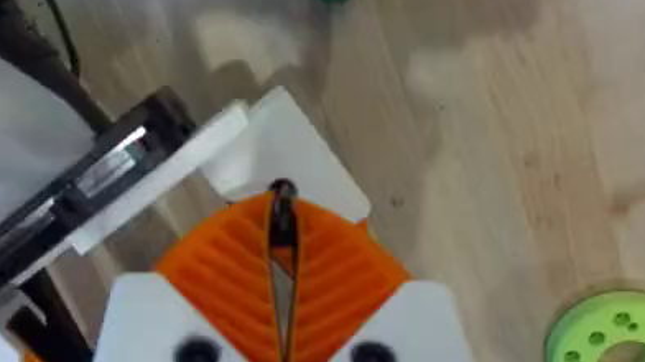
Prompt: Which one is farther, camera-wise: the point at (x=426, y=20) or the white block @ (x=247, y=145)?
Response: The point at (x=426, y=20).

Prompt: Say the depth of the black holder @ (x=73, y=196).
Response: 18.4cm.

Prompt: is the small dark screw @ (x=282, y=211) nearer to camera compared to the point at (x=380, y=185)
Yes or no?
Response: Yes.

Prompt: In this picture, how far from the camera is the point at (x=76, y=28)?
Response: 35.6cm.

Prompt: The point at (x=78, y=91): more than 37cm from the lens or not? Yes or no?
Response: No.

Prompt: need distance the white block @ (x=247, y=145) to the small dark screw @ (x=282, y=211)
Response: 4.9cm.

